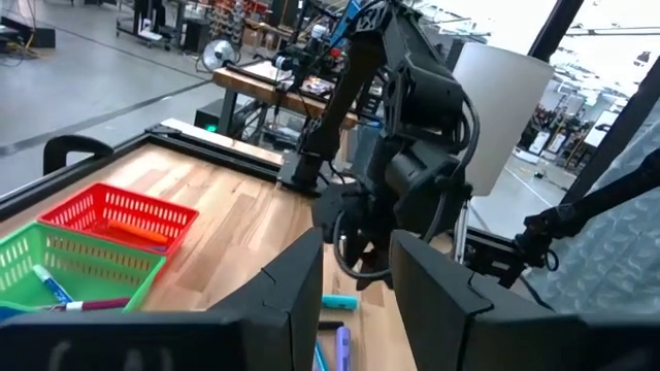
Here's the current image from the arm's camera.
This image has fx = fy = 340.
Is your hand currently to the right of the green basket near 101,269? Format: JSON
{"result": true}
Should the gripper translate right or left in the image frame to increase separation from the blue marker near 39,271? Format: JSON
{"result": "right"}
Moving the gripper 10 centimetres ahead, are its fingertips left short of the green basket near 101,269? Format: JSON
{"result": true}
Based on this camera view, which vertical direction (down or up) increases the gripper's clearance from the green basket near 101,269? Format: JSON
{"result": "up"}
